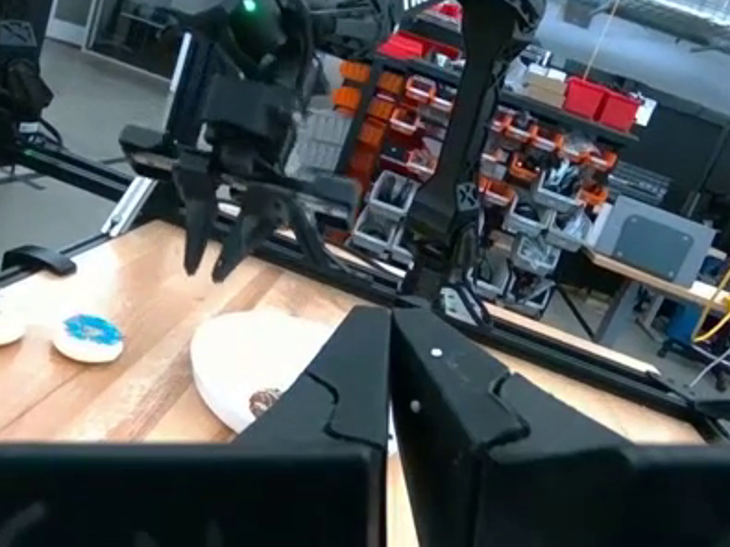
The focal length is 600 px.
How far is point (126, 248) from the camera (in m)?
0.65
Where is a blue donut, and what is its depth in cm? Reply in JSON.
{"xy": [89, 328], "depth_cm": 45.2}
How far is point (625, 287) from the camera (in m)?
2.39
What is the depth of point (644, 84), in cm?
423.6
